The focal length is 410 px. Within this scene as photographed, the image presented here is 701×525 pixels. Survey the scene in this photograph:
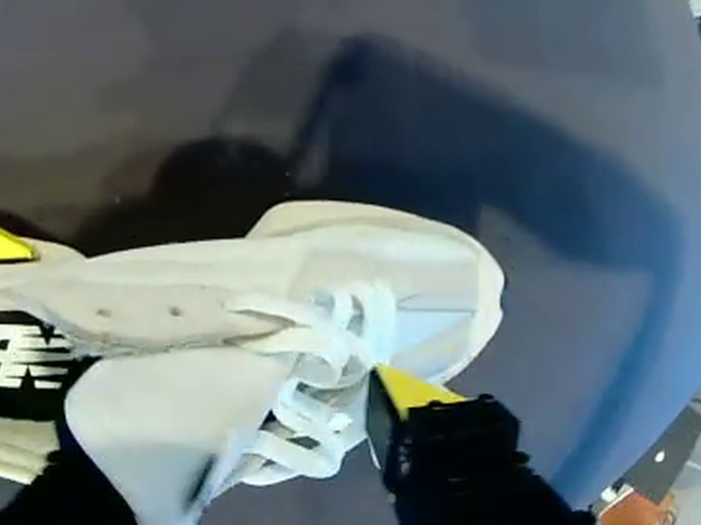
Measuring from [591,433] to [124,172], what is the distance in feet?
1.546

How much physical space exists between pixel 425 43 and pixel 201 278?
0.640ft

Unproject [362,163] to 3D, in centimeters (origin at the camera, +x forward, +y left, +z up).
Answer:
(21.2, -0.7, 5.3)

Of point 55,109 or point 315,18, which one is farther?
point 315,18

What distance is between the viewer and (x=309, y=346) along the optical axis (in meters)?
0.116

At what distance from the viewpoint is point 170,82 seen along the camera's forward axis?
0.553 feet

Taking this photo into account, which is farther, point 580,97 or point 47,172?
point 580,97

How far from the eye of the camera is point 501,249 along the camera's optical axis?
0.847ft

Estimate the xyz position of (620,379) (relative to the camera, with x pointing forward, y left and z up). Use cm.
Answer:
(36.1, -29.8, -13.3)

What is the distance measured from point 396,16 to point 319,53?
0.195 ft

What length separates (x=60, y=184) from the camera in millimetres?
154

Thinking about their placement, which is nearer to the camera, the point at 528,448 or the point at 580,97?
the point at 580,97

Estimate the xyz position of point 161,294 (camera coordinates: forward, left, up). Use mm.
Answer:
(111, 55, -10)

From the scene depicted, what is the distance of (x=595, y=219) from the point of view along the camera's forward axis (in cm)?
30.2

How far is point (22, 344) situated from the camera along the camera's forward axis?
124 mm

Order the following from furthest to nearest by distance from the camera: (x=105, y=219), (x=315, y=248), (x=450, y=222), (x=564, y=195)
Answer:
(x=564, y=195), (x=450, y=222), (x=105, y=219), (x=315, y=248)

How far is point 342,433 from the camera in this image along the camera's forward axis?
129 mm

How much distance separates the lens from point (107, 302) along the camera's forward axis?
0.103 metres

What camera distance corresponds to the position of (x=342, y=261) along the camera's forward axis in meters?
0.142

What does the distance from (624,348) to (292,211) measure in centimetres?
38.2

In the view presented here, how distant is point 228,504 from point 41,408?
0.130 m

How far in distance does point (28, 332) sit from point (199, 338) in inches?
3.49

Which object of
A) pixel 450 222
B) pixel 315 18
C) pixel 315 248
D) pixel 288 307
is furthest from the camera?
pixel 450 222
